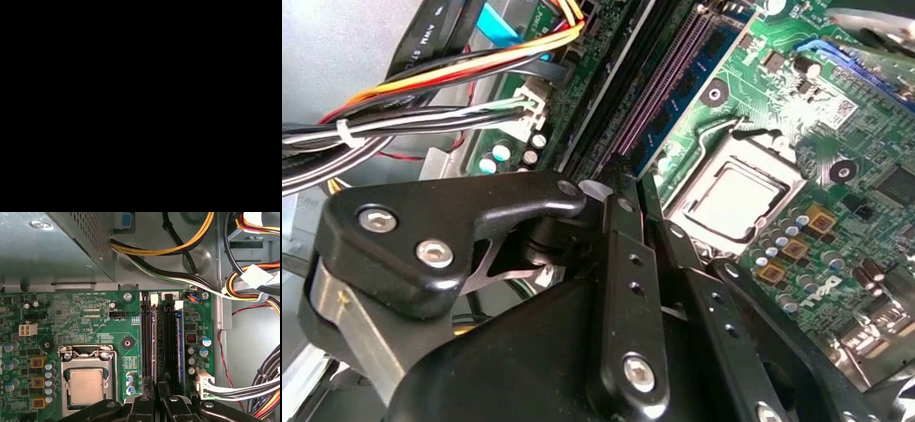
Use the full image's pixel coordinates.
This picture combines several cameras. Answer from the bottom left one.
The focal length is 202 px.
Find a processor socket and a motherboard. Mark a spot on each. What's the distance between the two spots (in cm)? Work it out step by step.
Processor socket: at (85, 384), depth: about 18.1 cm
Motherboard: at (83, 319), depth: about 18.8 cm
Difference across the image: about 5.9 cm
Depth difference = 18.8 - 18.1 = 0.7 cm
Straight-line distance = sqrt(difference across the image^2 + depth difference^2) = sqrt(5.9^2 + 0.7^2) = 5.9 cm
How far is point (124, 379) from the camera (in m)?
0.187
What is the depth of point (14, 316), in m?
0.187
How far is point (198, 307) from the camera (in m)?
0.190
